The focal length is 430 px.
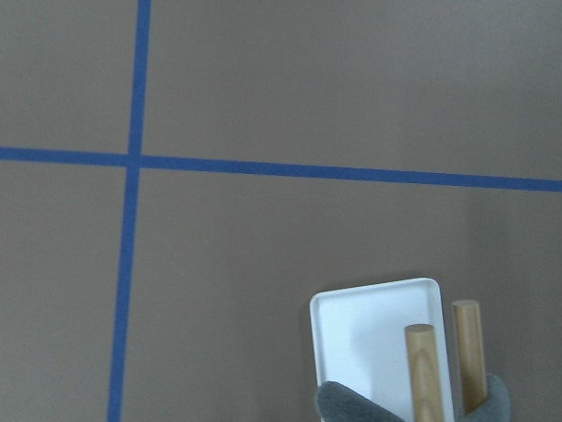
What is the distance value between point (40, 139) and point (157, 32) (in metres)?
0.125

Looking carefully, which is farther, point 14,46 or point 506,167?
point 506,167

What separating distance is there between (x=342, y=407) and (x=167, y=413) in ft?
0.575

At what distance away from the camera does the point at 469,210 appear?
1.205ft

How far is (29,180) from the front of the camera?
1.095ft

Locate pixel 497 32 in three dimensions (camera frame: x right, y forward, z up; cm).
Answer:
(19.1, 37.6, 15.7)

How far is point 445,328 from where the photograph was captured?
1.179 ft

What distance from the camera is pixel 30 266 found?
0.331 meters

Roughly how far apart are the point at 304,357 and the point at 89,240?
0.194 metres

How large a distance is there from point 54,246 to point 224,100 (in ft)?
0.575

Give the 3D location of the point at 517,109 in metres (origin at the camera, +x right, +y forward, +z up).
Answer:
(0.207, 0.375, 0.089)

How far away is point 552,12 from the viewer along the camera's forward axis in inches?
15.03

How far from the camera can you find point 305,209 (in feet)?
1.161

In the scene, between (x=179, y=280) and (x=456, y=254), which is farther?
(x=456, y=254)

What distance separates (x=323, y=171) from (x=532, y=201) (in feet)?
0.615

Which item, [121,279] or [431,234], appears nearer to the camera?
[121,279]

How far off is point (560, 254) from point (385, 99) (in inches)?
8.11

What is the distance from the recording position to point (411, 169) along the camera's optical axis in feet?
1.193

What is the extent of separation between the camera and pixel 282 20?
0.358 meters

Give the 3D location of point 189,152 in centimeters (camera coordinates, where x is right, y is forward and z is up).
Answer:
(-7.3, 34.7, 4.7)

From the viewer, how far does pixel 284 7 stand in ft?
1.177
